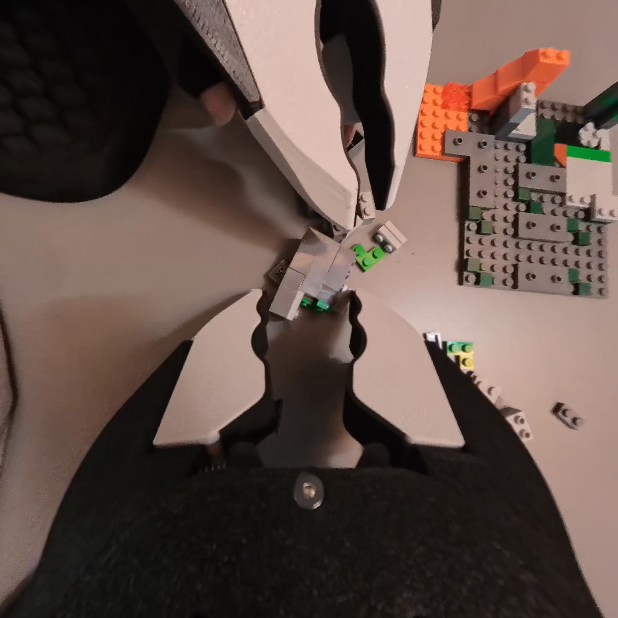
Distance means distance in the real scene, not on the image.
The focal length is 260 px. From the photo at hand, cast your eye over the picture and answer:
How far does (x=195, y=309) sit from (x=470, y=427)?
0.135 m

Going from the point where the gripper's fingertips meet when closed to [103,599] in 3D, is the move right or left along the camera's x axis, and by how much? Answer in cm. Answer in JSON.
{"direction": "left", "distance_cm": 3.0}

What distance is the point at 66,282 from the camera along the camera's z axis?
5.56 inches

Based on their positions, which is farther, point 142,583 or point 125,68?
point 125,68

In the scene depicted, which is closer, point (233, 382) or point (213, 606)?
point (213, 606)

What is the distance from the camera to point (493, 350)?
15.8 cm

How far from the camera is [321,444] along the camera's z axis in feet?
0.474

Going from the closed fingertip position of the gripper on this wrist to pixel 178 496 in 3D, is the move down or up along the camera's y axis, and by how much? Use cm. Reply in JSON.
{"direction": "down", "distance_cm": 4.4}

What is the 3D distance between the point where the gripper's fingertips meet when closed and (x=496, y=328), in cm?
11.8

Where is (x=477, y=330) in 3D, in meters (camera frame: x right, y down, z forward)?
(0.103, 0.013, 0.158)

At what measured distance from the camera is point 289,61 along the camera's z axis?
72mm

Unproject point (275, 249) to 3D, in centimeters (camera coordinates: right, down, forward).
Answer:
(-2.0, -3.5, 15.3)

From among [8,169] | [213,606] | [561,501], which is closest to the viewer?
[213,606]

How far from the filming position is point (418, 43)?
0.279 ft

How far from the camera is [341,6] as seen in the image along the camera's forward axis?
0.082 m

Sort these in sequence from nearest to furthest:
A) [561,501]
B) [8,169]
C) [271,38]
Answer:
[271,38] → [8,169] → [561,501]

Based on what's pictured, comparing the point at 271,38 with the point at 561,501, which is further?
the point at 561,501

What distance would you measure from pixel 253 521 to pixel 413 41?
0.450 feet

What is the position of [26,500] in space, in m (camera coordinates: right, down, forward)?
(-0.141, 0.095, 0.130)

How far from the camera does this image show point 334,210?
4.04 inches

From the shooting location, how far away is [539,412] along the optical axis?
157mm

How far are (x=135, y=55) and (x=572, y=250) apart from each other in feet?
0.921

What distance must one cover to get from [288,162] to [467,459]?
9.7cm

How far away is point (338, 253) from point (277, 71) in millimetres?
77

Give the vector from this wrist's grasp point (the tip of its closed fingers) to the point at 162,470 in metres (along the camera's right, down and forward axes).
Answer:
(-0.032, 0.044, -0.088)

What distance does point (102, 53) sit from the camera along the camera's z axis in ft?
0.445

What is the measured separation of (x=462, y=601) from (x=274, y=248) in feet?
0.477
